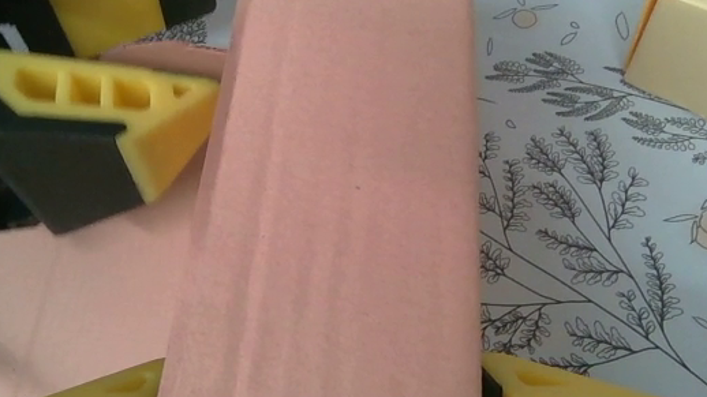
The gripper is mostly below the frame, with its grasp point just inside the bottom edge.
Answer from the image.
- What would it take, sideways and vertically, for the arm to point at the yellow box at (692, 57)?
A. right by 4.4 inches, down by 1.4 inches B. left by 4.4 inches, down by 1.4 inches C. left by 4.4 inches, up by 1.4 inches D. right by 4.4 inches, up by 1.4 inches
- D
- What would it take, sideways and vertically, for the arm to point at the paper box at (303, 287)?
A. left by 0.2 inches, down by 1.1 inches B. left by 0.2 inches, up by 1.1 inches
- B
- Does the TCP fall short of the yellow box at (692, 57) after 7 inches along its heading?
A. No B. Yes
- A
